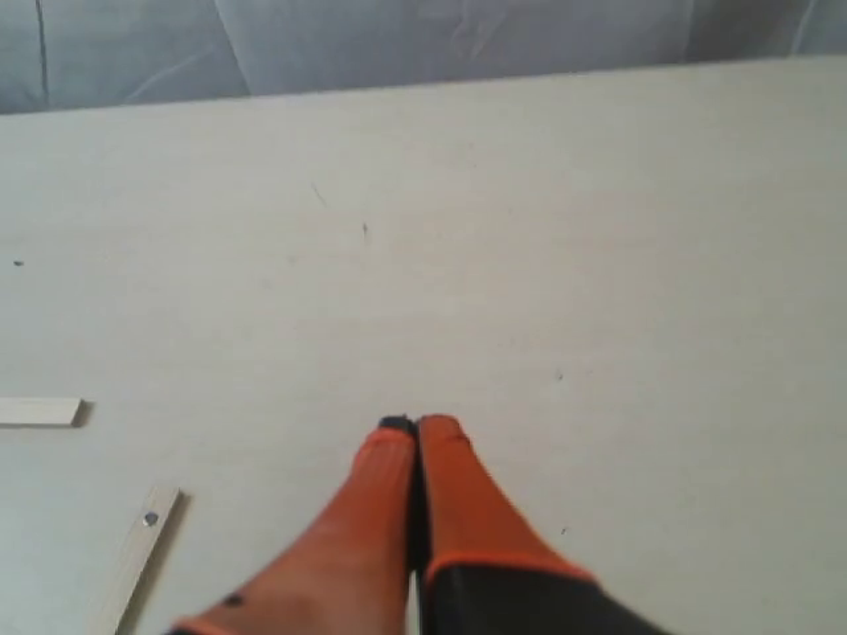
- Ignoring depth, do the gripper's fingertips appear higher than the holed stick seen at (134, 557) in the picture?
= yes
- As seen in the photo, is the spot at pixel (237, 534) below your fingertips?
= yes
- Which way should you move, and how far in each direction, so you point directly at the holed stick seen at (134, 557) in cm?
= left: 15.0 / down: 18.3
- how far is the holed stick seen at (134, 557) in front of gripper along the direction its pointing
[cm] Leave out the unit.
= 17.8
